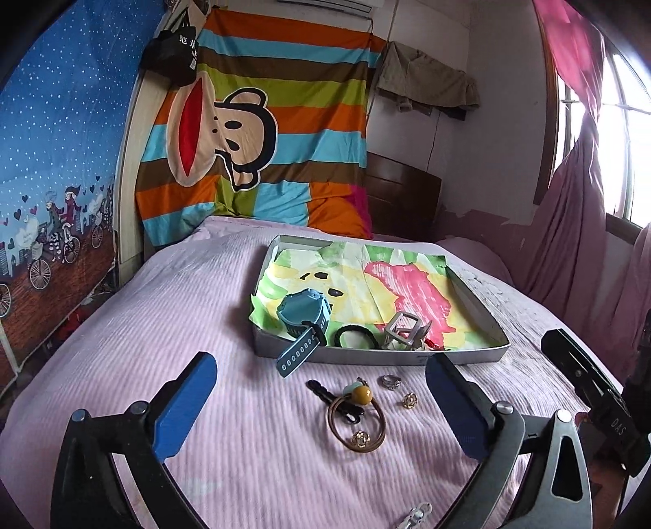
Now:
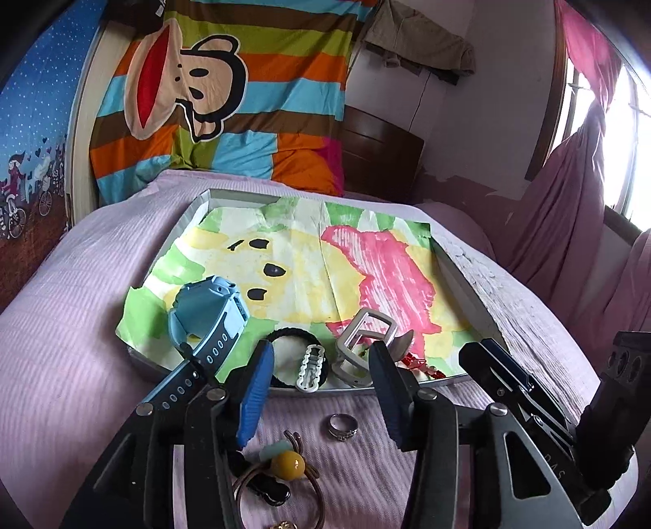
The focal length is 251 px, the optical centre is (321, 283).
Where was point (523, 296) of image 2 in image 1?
[528, 306]
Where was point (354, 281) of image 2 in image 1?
[390, 300]
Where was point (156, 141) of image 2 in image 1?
[200, 189]
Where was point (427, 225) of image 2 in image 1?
[443, 257]
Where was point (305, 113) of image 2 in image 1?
[332, 162]
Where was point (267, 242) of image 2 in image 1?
[326, 274]
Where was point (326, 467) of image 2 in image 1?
[383, 403]
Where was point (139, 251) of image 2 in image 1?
[240, 276]
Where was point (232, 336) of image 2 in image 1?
[327, 321]
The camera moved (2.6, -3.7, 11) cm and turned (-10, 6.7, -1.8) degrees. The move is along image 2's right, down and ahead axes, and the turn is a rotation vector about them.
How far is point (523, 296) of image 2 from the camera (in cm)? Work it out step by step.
In image 1: (528, 306)
Lens distortion: too large to triangulate
Depth ≈ 35.8 cm
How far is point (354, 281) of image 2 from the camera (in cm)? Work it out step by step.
In image 1: (390, 300)
Lens distortion: small
Corrected for the turn = (390, 300) rotated by (10, -6.7, 1.8) degrees = (359, 258)
Parallax in y = 258 - 281 = -23 px
Pixels from centre = 258 - 283 = -25 px
Depth = (focal length · move down - pixels from centre · move ahead) / parallax = (251 · (-3.7) - (-25) · 11) / (-23) = (-928.7 - (-275)) / (-23) = -653.7 / (-23) = 28.4 cm
